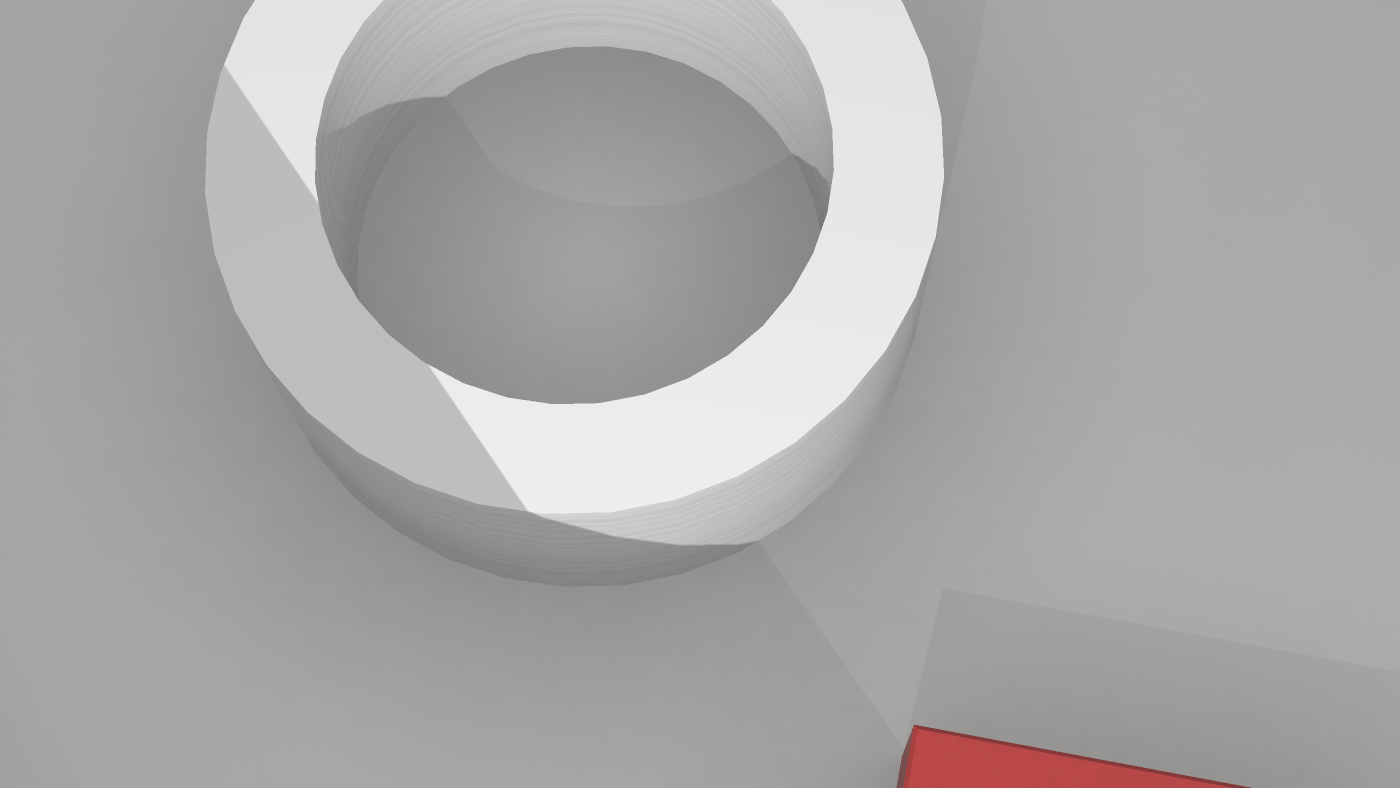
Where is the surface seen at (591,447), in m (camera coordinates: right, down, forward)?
(-0.015, 0.008, 0.394)

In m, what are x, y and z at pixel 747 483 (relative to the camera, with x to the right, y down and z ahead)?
(0.007, 0.013, 0.400)

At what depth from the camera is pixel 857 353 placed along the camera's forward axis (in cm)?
39.8

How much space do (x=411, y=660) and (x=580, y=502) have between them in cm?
5.8

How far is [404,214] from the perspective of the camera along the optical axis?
456mm

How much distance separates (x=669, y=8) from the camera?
44.3 centimetres

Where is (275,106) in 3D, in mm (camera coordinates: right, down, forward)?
(-62, -42, 409)

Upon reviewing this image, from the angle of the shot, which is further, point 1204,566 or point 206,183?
point 1204,566

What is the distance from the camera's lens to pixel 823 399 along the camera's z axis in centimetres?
39.6

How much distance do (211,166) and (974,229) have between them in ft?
0.412

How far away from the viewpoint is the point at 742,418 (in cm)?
39.5

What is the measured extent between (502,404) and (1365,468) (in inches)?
5.58

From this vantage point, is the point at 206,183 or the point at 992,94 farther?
the point at 992,94

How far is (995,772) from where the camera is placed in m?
0.398

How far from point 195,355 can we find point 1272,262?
0.175 metres

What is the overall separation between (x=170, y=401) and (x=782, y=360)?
4.29 inches

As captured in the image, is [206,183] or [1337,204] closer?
[206,183]

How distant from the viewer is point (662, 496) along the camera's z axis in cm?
39.2

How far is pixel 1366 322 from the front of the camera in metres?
0.449

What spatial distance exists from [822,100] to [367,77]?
71mm

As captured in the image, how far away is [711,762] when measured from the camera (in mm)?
430
